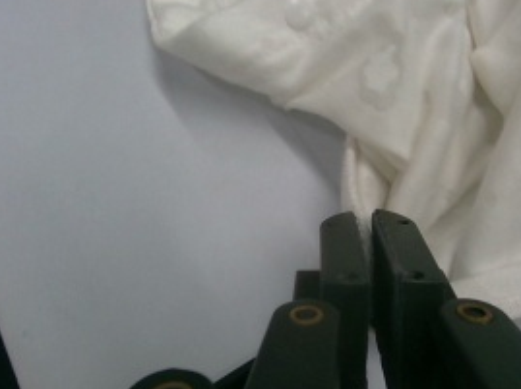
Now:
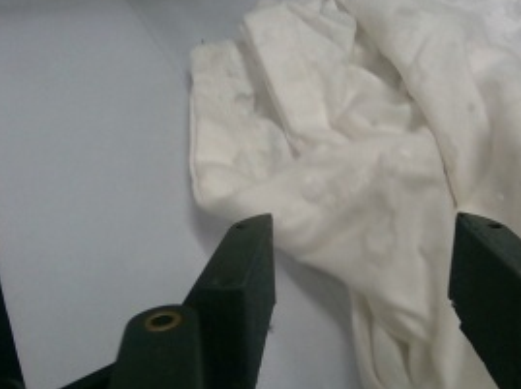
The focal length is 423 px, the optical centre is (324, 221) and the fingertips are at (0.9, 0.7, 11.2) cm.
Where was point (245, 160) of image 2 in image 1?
out of view
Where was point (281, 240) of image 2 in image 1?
[263, 82]
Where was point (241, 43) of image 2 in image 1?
out of view
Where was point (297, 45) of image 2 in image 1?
out of view
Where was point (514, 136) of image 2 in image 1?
out of view
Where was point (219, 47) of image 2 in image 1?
out of view
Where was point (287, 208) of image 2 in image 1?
[268, 38]
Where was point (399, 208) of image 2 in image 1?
[407, 35]
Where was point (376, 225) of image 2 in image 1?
[378, 56]
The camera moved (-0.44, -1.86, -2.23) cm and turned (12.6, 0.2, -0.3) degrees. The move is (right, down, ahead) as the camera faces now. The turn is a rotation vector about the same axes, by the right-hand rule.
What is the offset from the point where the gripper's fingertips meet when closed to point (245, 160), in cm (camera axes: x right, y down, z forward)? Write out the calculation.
In image 1: out of view, so can't triangulate
Depth ≈ 19.9 cm
Right of the camera = (x − centre x) × depth ÷ focal length = (245 − 324) × 19.9 ÷ 423 = -3.7 cm
Down from the camera = (y − centre y) × depth ÷ focal length = (160 − 221) × 19.9 ÷ 423 = -2.9 cm
From the fingertips = (right, down, depth) − fingertips = (-3.7, -2.9, 19.9) − (0.9, 0.7, 11.2) = (-4.6, -3.6, 8.7) cm
Would closing now pinch that exact spot? no
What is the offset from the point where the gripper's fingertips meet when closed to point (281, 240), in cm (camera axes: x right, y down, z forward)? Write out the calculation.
In image 1: (263, 82)
Lens distortion: small
Corrected for the turn = (263, 82) rotated by (-12.6, -0.2, 0.3) degrees = (265, 179)
Disparity in y = 179 − 240 = -61 px
Pixels from centre = 179 − 221 = -42 px
Depth = (focal length × move down − pixels from centre × move ahead) ÷ disparity = (423 × (-1.86) − (-42) × (-2.23)) ÷ (-61) = (-786.78 − 93.66) ÷ (-61) = -880.44 ÷ (-61) = 14.4 cm
Right of the camera = (x − centre x) × depth ÷ focal length = (281 − 324) × 14.4 ÷ 423 = -1.5 cm
Down from the camera = (y − centre y) × depth ÷ focal length = (240 − 221) × 14.4 ÷ 423 = 0.6 cm
From the fingertips = (right, down, depth) − fingertips = (-1.5, 0.6, 14.4) − (0.9, 0.7, 11.2) = (-2.4, -0.1, 3.2) cm
Would closing now pinch that exact spot? no
